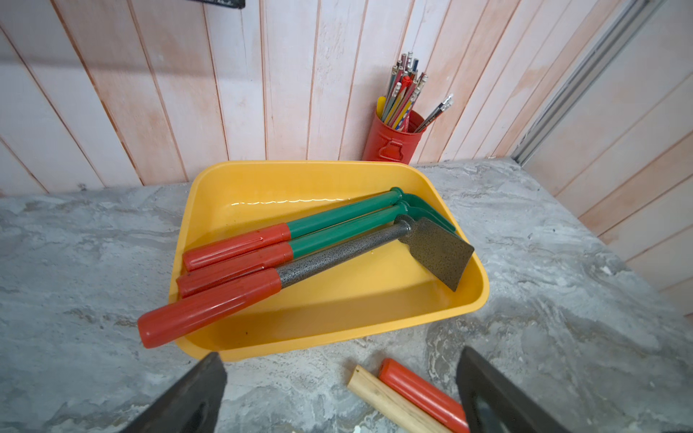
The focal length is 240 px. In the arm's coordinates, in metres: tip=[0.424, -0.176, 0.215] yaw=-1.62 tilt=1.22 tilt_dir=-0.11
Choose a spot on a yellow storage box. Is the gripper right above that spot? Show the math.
Yellow storage box: at (338, 337)
Where the gripper would land: (305, 419)
Gap right in the picture: about 0.020 m
Gap up in the picture: about 0.050 m
Picture right, in the arm's axes = (cos(yaw), sin(yaw)) = (cos(-1.62), sin(-1.62)) = (-0.049, -0.999)
Picture up, in the arm's axes = (-sin(yaw), cos(yaw)) = (0.999, -0.049)
Move = gap right * picture right + gap up * picture up = 0.020 * (-0.049, -0.999) + 0.050 * (0.999, -0.049) = (0.049, -0.022) m
New position = tip + move = (0.424, -0.176) + (0.049, -0.022) = (0.473, -0.198) m
Length of the move = sqrt(0.049^2 + (-0.022)^2) = 0.054 m
Lined up (within 0.02 m)? 0.054 >= 0.02, so no
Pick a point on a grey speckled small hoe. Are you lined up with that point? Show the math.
Grey speckled small hoe: at (338, 258)
Where the gripper would land: (305, 419)
Gap right in the picture: about 0.022 m
Gap up in the picture: about 0.140 m
Picture right, in the arm's axes = (cos(yaw), sin(yaw)) = (cos(-1.62), sin(-1.62)) = (-0.049, -0.999)
Picture up, in the arm's axes = (-sin(yaw), cos(yaw)) = (0.999, -0.049)
Move = gap right * picture right + gap up * picture up = 0.022 * (-0.049, -0.999) + 0.140 * (0.999, -0.049) = (0.139, -0.029) m
New position = tip + move = (0.424, -0.176) + (0.139, -0.029) = (0.563, -0.205) m
Length of the move = sqrt(0.139^2 + (-0.029)^2) = 0.142 m
Lined up (within 0.02 m)? 0.142 >= 0.02, so no
